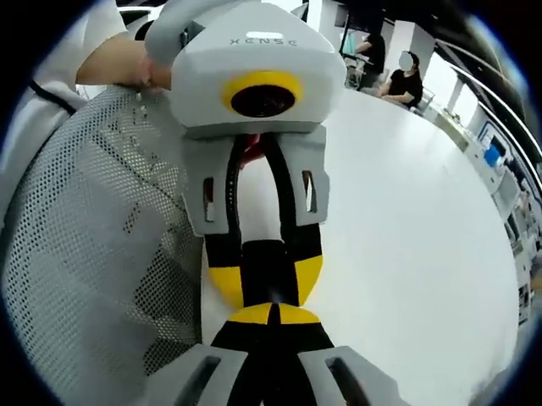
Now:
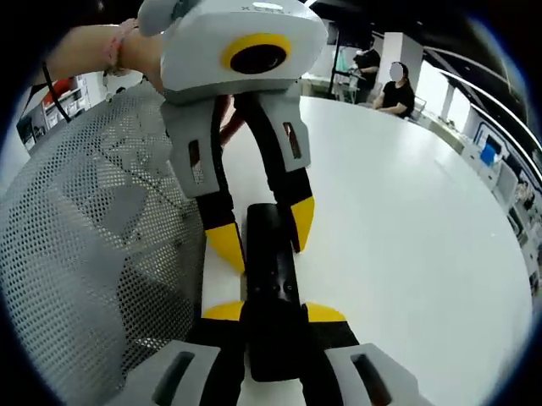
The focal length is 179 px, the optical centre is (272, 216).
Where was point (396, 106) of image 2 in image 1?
[403, 94]
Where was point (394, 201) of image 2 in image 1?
[395, 222]
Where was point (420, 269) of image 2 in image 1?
[408, 299]
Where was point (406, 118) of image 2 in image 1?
[413, 109]
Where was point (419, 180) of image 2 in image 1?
[423, 193]
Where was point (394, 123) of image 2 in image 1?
[400, 116]
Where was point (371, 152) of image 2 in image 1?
[377, 157]
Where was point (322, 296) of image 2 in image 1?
hidden
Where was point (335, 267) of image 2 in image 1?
[327, 301]
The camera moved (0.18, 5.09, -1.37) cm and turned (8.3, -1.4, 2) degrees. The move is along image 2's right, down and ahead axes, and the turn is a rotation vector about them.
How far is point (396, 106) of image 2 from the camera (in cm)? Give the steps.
Same point in image 1: (403, 94)
Lens distortion: too large to triangulate
Estimated depth ≈ 117.8 cm
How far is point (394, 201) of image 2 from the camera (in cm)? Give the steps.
Same point in image 1: (395, 222)
Lens distortion: too large to triangulate
Estimated depth ≈ 20.4 cm
